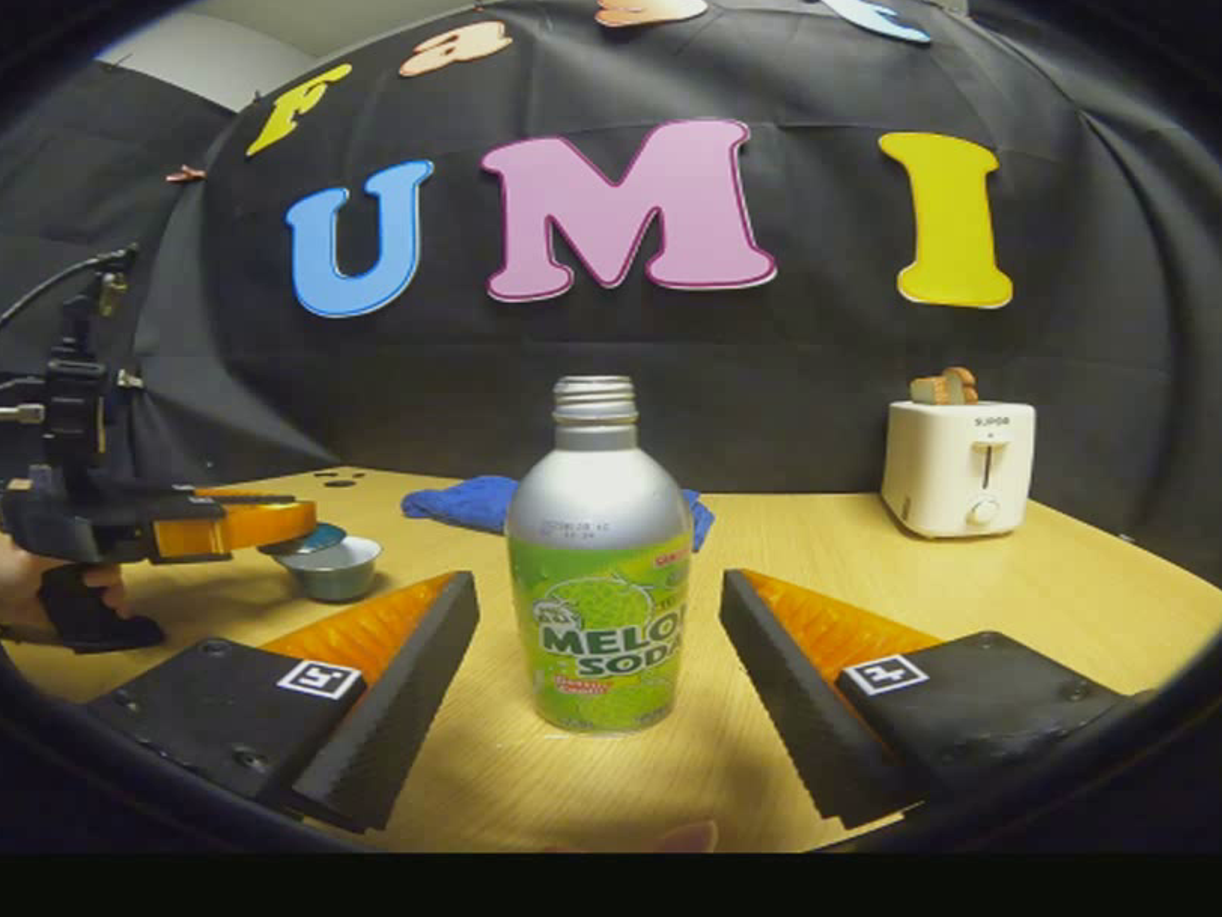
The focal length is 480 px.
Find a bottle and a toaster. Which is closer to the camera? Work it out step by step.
Bottle: pixel (598, 559), depth ≈ 13.8 cm
Toaster: pixel (960, 466), depth ≈ 29.3 cm
Comparison: 13.8 < 29.3
Closer: bottle
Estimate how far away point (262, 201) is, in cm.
70.0
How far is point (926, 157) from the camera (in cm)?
38.8
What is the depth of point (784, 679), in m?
0.086
